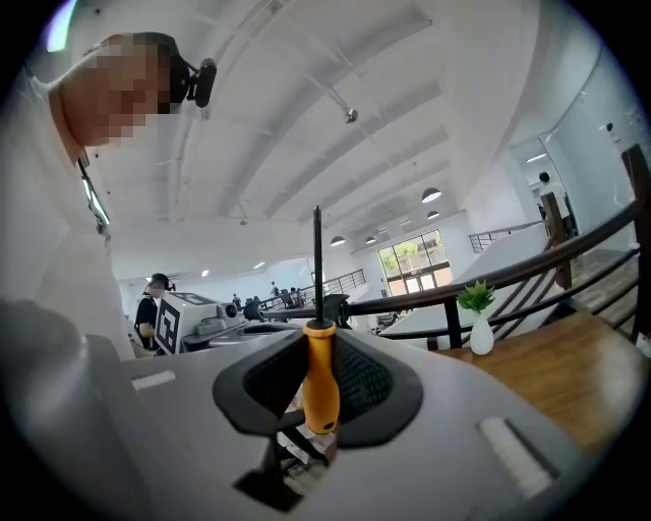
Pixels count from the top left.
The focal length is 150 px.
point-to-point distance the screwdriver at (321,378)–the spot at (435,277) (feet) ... 25.7
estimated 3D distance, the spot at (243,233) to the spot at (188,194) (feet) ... 6.9
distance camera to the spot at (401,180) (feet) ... 14.8
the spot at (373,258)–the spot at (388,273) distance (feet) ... 3.3
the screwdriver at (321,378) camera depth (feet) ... 0.3
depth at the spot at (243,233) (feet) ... 15.1
